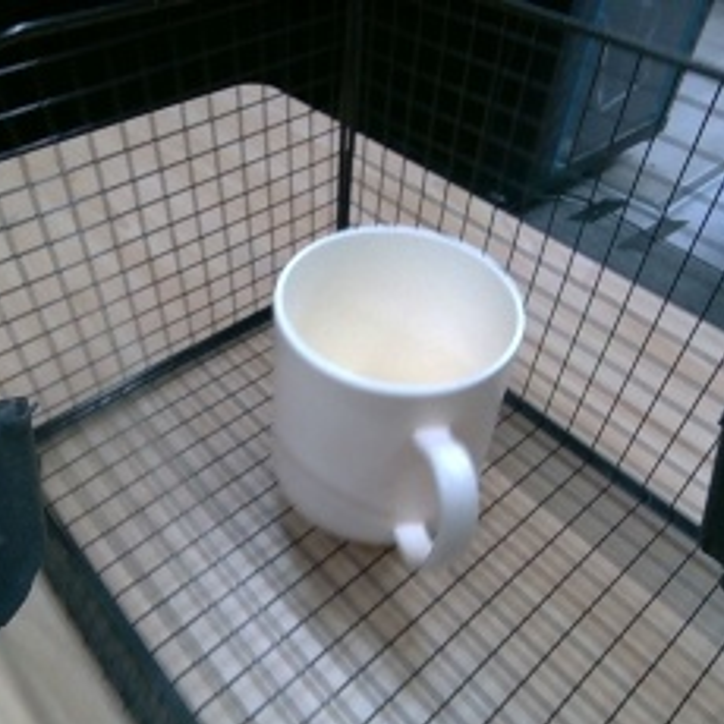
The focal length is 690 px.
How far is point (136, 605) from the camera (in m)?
0.25
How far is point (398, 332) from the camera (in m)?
0.27
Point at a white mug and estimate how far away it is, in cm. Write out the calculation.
Position in the image: (395, 303)
Opposite edges: (343, 535), (419, 229)
Apparent span = sqrt((419 - 343)**2 + (535 - 229)**2) = 315 px
Actual span ~ 11.4 cm
Distance from the camera = focal length * actual span / apparent span = 690 * 11.4 / 315 = 25.0 cm
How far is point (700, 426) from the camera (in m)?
0.31
